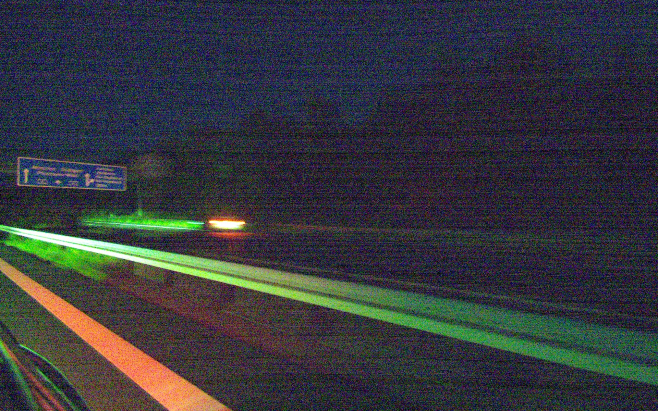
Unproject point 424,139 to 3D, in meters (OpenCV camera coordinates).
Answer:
(7.89, -4.93, 26.88)

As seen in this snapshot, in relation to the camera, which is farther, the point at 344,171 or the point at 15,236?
the point at 344,171

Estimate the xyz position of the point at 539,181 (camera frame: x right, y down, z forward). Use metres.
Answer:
(14.15, -1.49, 22.43)

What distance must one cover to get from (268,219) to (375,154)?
1669 cm

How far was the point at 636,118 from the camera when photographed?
22109 mm

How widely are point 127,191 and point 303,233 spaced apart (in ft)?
170

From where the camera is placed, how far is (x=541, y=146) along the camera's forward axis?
2191cm

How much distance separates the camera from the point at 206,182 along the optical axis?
5333 centimetres

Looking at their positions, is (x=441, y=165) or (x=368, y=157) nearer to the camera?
(x=441, y=165)

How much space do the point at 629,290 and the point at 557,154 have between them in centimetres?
2266

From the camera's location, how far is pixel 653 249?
15.6 m

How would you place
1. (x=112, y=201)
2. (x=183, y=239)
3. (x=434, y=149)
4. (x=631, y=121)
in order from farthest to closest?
(x=112, y=201) → (x=434, y=149) → (x=631, y=121) → (x=183, y=239)

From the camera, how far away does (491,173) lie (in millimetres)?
24773

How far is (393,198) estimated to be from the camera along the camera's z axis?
100 ft

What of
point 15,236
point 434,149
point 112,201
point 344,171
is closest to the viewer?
point 15,236

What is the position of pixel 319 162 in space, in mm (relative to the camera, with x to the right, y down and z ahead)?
(-441, -4134, 35140)

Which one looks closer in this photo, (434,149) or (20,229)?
(20,229)

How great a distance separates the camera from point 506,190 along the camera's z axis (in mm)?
23660

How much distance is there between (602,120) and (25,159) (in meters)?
67.3

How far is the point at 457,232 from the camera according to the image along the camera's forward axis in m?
21.6

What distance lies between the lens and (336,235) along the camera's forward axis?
2761cm

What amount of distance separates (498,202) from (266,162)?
2695 centimetres

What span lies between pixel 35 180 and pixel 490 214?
60215 mm
